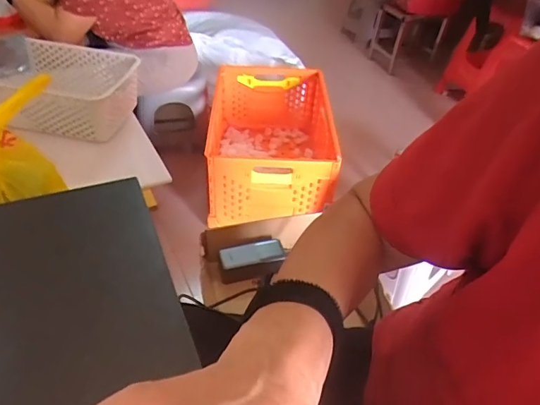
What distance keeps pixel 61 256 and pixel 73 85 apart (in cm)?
69.8

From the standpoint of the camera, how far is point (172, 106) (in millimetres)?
1594

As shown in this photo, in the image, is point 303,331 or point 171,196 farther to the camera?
point 171,196

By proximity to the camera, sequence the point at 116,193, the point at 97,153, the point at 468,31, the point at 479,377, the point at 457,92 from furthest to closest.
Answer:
the point at 457,92 → the point at 468,31 → the point at 97,153 → the point at 116,193 → the point at 479,377

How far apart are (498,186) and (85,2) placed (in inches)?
50.73

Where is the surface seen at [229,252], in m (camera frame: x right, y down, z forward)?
(-0.080, 0.099, 0.852)

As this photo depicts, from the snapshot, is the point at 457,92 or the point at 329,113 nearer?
the point at 329,113

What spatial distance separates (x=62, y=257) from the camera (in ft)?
1.559

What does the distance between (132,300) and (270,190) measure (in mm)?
883

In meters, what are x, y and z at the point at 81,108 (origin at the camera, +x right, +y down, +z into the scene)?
(-0.382, -0.191, 0.869)

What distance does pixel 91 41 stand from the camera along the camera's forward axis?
1.397 metres

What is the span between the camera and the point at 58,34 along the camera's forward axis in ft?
3.987

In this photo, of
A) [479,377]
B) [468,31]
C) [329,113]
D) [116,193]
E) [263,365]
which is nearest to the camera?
[263,365]

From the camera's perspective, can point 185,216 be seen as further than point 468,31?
No

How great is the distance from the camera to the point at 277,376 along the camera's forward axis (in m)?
0.198

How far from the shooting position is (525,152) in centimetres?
22.2

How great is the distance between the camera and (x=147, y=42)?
1.383 meters

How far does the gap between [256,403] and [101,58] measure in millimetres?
986

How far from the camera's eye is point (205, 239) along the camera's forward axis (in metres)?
0.843

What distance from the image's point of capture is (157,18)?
1.390 m

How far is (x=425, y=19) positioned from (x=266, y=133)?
46.09 inches

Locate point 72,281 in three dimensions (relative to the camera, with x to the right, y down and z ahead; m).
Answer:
(-0.223, 0.089, 0.483)

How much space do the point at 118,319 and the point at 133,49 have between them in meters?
1.136
